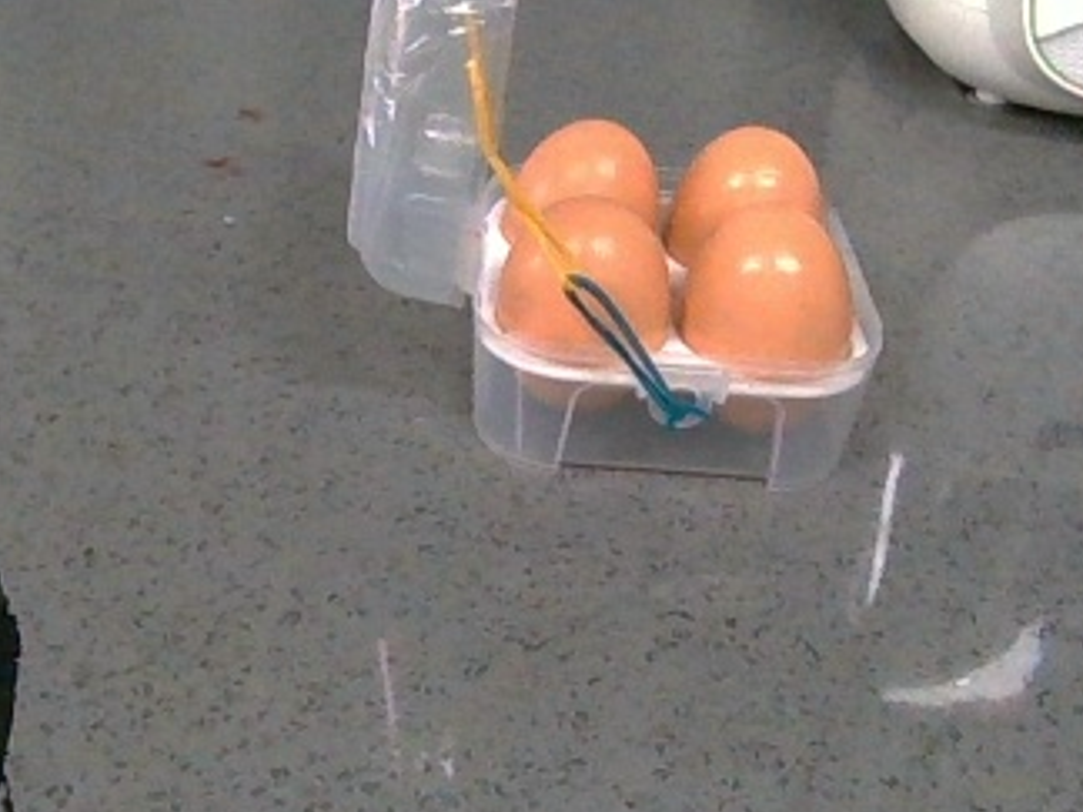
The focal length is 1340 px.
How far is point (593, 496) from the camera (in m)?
0.324
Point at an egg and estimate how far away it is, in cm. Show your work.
Pixel: (743, 168)
Edges: (673, 211), (809, 163)
Apparent span = √((809 - 673)² + (211 - 163)²) = 144 px
Actual span ≈ 3.7 cm
Distance from the camera = focal length · actual span / apparent span = 1340 · 3.7 / 144 = 34.4 cm
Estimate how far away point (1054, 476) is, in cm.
33.9
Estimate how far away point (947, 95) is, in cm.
56.0
